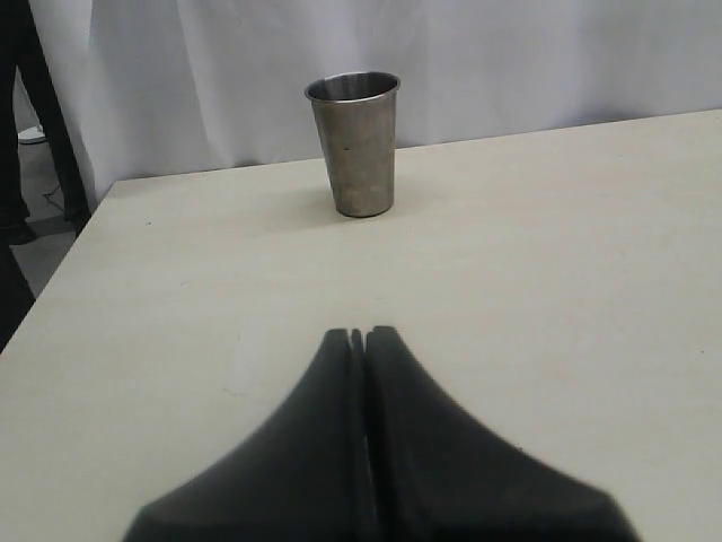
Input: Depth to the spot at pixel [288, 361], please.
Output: approximately 37.6 centimetres
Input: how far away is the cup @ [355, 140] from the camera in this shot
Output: approximately 48.7 centimetres
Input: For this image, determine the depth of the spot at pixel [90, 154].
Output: approximately 64.4 centimetres
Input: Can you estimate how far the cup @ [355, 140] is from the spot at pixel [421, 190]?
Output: approximately 11.5 centimetres
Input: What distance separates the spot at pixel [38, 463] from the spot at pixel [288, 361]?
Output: approximately 15.3 centimetres
